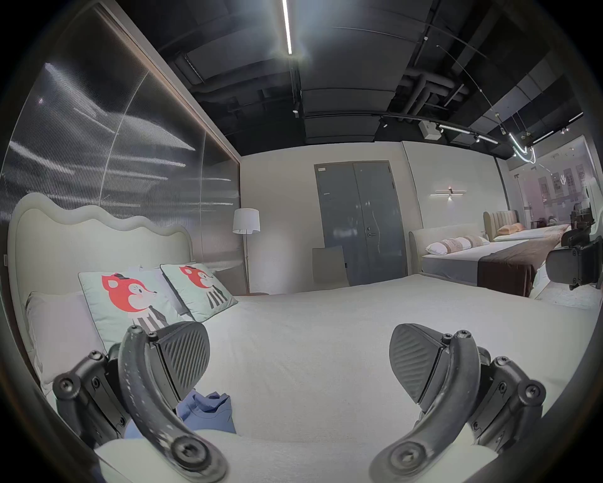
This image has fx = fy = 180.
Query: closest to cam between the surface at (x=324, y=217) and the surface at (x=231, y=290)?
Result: surface at (x=231, y=290)
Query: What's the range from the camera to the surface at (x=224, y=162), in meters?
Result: 2.49
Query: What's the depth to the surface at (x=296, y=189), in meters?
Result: 3.00
